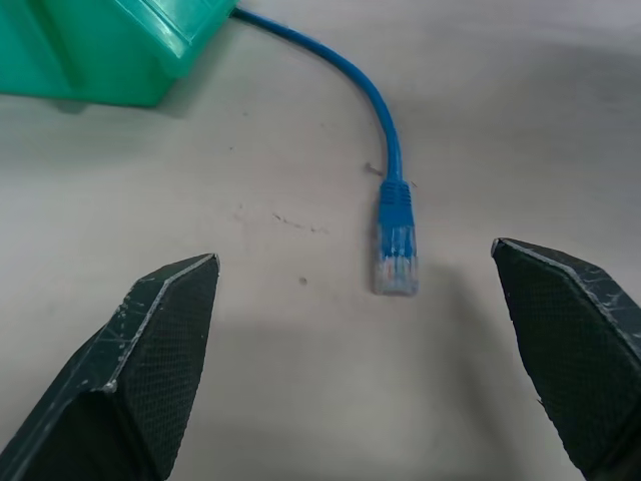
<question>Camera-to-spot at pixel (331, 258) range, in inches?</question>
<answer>5</answer>
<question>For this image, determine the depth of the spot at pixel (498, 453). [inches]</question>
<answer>3</answer>
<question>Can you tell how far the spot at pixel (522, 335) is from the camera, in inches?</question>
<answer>3</answer>
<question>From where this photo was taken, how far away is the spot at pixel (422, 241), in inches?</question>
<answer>5</answer>
